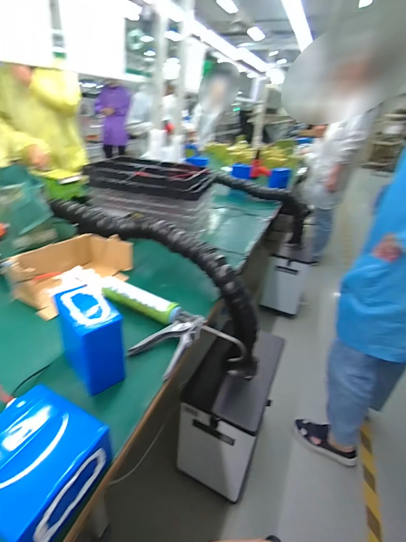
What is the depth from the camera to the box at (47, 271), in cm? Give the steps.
Edge pixels: (11, 293), (133, 252)
Real span across the view ≈ 37.3 cm
Span in pixels = √((133 − 11)² + (293 − 252)²) = 129 px
Focal length ≈ 290 px
Depth = focal length × real span / span in pixels = 290 × 37.3 / 129 = 83.9 cm
